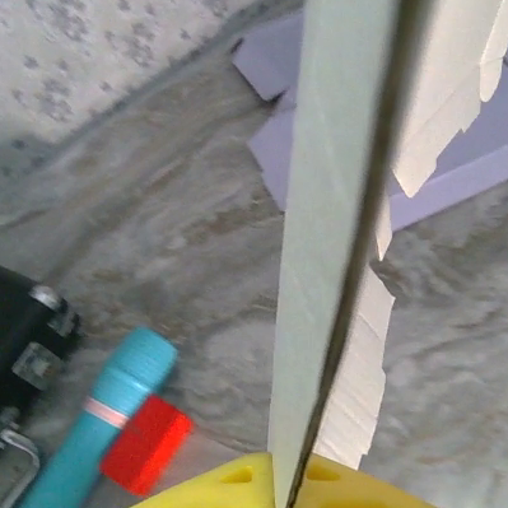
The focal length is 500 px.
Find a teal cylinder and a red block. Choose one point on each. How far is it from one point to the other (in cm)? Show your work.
Teal cylinder: pixel (71, 489), depth: about 32.7 cm
Red block: pixel (145, 444), depth: about 33.3 cm
Difference across the image: about 5.5 cm
Depth difference = 33.3 - 32.7 = 0.6 cm
Straight-line distance = sqrt(difference across the image^2 + depth difference^2) = sqrt(5.5^2 + 0.6^2) = 5.5 cm
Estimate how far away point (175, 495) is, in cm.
7.3
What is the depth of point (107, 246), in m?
0.464
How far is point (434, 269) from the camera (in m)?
0.400
